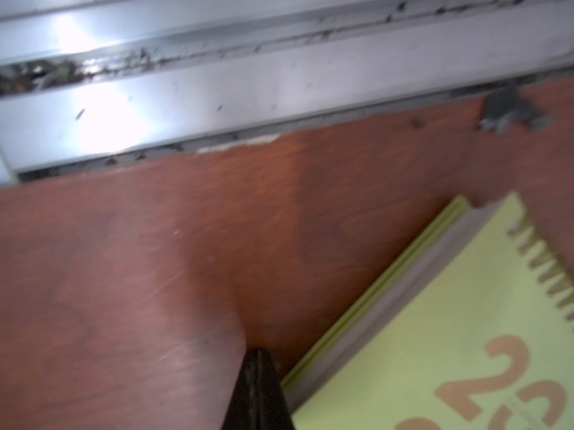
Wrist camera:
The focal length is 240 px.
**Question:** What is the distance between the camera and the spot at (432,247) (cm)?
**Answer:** 8.3 cm

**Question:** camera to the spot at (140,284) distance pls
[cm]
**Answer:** 7.6 cm

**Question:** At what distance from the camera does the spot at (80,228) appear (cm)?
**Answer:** 6.7 cm

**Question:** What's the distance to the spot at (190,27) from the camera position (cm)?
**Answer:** 7.8 cm

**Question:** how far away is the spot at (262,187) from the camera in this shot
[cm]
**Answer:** 7.6 cm

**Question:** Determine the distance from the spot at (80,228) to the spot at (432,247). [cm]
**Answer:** 11.1 cm

